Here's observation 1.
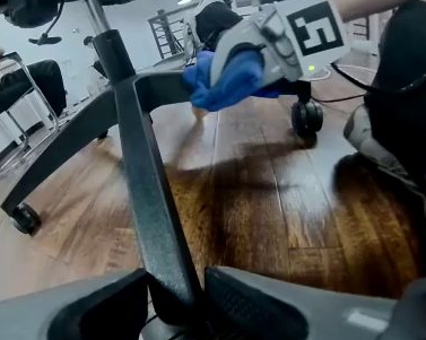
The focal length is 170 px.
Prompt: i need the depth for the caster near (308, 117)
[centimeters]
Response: 30.3

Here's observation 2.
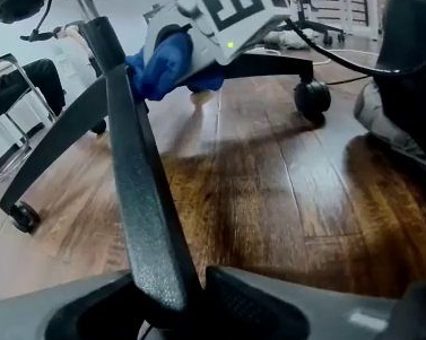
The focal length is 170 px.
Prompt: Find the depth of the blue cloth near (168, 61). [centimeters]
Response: 17.7

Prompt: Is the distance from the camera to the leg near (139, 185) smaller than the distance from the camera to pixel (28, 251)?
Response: Yes

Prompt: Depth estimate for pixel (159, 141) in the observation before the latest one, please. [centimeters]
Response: 40.9

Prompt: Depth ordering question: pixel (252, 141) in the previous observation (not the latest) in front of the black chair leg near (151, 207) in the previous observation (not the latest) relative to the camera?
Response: No

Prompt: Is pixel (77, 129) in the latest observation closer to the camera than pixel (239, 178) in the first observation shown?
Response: Yes

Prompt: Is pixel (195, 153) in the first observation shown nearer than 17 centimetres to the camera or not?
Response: No

